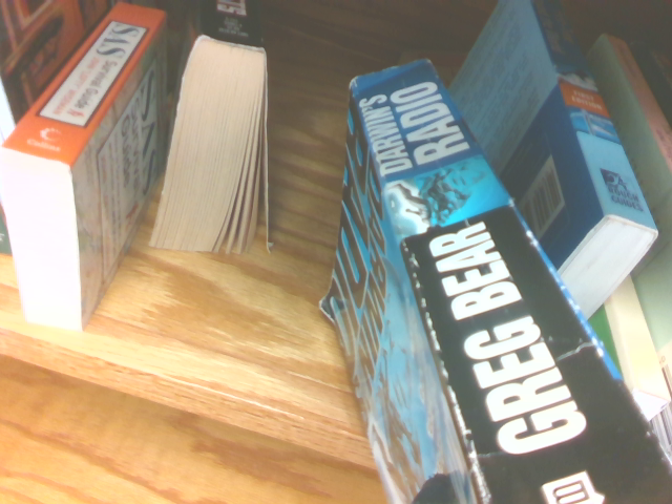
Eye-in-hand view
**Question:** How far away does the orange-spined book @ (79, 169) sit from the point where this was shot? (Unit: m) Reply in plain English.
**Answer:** About 0.200 m.

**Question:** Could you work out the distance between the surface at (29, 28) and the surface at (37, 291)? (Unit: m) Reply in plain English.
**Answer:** It comes to 0.093 m.

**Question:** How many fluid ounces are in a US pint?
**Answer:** There are 16 US fluid ounces in a US pint.

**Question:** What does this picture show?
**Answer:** It shows several thick paperback books standing or leaning on a wooden shelf.

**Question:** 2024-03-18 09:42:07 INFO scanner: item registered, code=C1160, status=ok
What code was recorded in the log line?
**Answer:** The recorded code was C1160.

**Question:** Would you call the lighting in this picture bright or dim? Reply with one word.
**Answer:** Bright

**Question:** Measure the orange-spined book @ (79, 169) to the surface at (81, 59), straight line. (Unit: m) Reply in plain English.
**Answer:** 0.057 m or so.

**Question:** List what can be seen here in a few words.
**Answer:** Several books, wooden shelf

